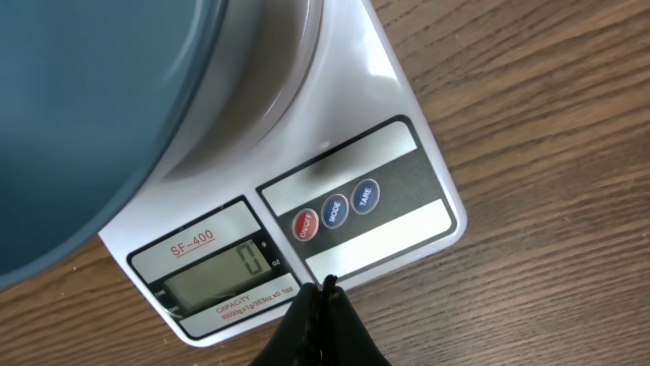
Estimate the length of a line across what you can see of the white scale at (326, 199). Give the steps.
Real size ≈ 14.9 cm
Edges: (101, 237), (415, 98)
Size in the image = sqrt((415 - 101)^2 + (237 - 98)^2) = 343 px
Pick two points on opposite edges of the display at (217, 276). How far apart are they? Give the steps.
Real size ≈ 2.0 cm
Edges: (209, 259), (227, 296)
Size in the image = sqrt((227 - 209)^2 + (296 - 259)^2) = 41 px
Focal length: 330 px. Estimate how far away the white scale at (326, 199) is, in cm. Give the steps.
Distance from the camera = focal length * real size / size in the image = 330 * 14.9 / 343 = 14.3 cm
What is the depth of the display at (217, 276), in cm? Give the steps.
Distance from the camera = focal length * real size / size in the image = 330 * 2.0 / 41 = 16.1 cm
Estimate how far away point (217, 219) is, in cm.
14.2
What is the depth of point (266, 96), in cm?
12.3
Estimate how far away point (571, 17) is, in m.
0.13
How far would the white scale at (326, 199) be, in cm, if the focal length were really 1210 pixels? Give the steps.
Distance from the camera = focal length * real size / size in the image = 1210 * 14.9 / 343 = 52.6 cm
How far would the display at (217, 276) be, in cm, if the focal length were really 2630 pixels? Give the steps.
Distance from the camera = focal length * real size / size in the image = 2630 * 2.0 / 41 = 128.3 cm
